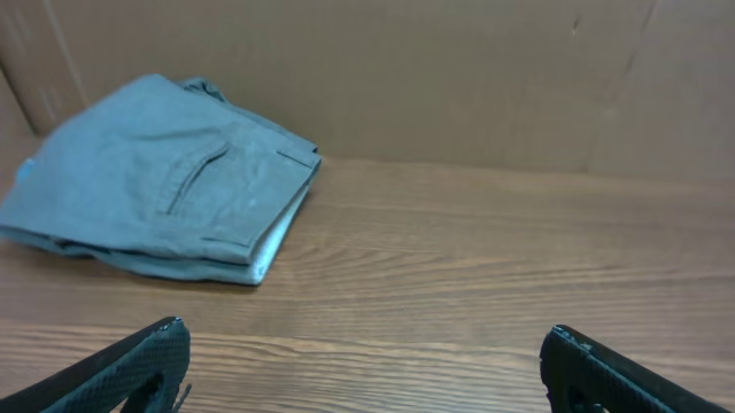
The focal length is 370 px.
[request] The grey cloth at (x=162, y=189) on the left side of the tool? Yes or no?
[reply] yes
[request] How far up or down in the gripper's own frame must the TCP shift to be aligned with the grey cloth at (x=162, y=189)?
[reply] 7.2 centimetres down
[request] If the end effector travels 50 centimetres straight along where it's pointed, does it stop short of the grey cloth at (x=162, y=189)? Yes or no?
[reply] no
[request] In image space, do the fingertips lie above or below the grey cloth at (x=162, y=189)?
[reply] below
